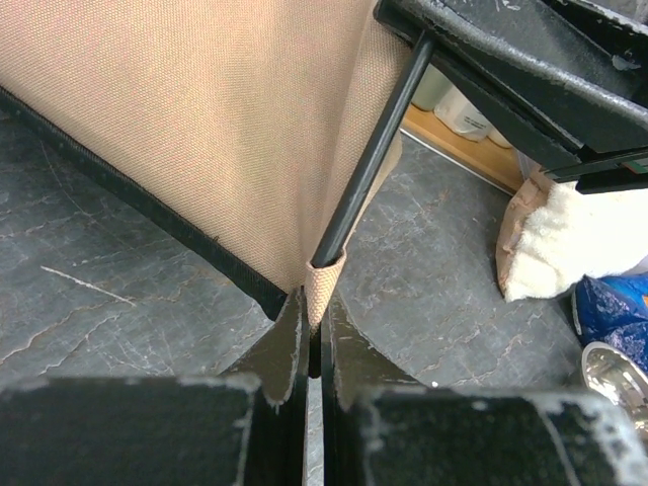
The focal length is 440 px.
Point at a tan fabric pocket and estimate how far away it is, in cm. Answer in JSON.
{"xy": [325, 281], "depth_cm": 11.8}
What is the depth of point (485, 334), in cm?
48.8
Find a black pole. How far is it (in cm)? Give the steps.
Pixel: (370, 162)
Edges: (321, 267), (429, 34)
Size in pixels = √((429 − 321)² + (267 − 34)²) = 257 px
Real size ≈ 7.0 cm
Depth = focal length × real size / size in pixels = 440 × 7.0 / 257 = 12.0 cm
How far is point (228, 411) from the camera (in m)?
0.032
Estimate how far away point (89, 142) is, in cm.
15.2
